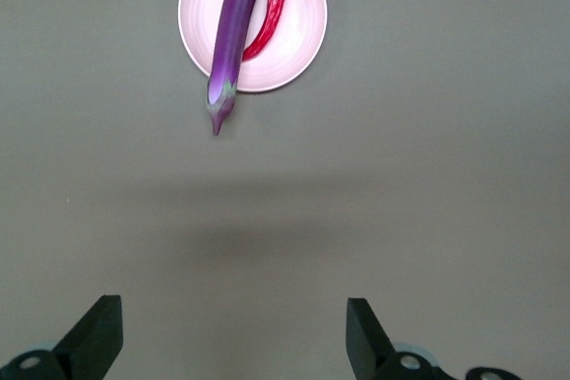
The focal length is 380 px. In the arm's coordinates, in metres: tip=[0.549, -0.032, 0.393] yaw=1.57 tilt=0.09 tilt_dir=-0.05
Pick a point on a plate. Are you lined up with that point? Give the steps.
Plate: at (304, 43)
Going straight down, the gripper lands at: (254, 154)
Offset right in the picture ≈ 0.073 m
Offset up in the picture ≈ 0.153 m
Picture right, in the arm's axes = (cos(yaw), sin(yaw)) = (cos(1.57), sin(1.57)) = (0.001, 1.000)
Picture up, in the arm's axes = (-sin(yaw), cos(yaw)) = (-1.000, 0.001)
Move = offset right × picture right + offset up × picture up = 0.073 × (0.001, 1.000) + 0.153 × (-1.000, 0.001) = (-0.153, 0.073) m
Target = tip + move = (0.549, -0.032) + (-0.153, 0.073) = (0.396, 0.041) m
Length of the move = √((-0.153)² + 0.073²) = 0.170 m
Lined up (within 0.02 m)? 0.170 ≥ 0.02, so no
